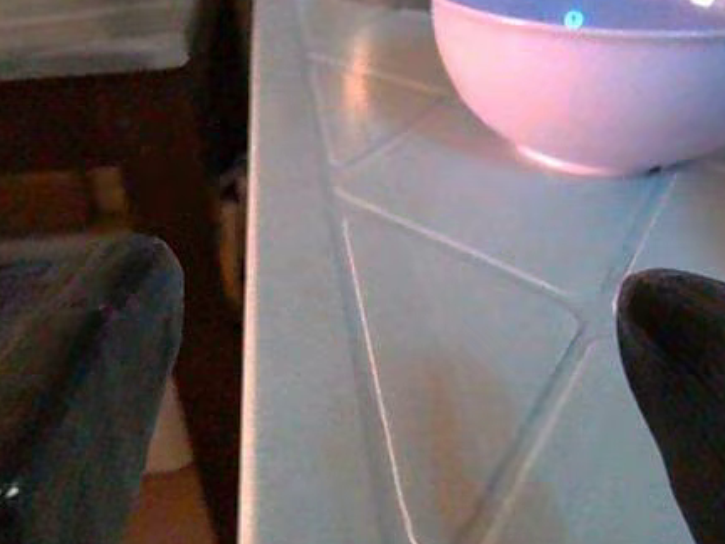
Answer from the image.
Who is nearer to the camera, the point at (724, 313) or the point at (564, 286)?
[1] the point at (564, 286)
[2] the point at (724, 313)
[2] the point at (724, 313)

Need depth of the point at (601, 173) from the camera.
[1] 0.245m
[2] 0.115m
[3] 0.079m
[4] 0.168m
[1] 0.245m

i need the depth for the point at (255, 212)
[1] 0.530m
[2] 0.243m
[2] 0.243m

